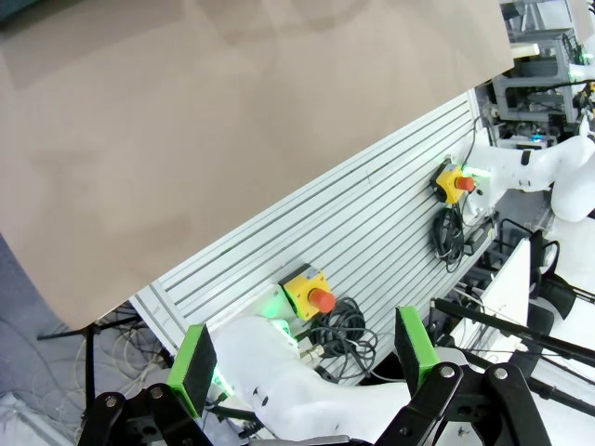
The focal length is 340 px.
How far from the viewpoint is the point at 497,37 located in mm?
709

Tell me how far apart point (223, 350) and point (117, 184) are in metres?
0.357

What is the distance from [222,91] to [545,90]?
9.335 feet

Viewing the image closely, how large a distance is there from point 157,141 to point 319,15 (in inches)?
11.64

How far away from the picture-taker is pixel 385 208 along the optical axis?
0.773 m

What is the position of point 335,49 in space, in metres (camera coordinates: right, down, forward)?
(0.051, -0.268, 0.452)

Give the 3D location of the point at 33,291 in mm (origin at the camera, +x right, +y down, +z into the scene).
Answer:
(-1034, 238, 993)

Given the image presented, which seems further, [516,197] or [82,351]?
[516,197]

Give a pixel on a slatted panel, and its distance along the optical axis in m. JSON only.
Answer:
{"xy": [372, 233], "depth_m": 0.765}

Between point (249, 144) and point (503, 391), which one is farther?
point (249, 144)

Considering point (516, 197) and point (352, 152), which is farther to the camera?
point (516, 197)

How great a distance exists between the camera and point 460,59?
623 millimetres

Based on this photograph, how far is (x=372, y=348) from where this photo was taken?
77.6 cm

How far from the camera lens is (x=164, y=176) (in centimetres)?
36.6

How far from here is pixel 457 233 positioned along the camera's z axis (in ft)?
2.982

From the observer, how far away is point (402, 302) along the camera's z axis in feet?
2.897

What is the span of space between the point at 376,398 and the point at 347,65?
1.573 feet

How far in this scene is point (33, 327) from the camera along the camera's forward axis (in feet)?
3.291
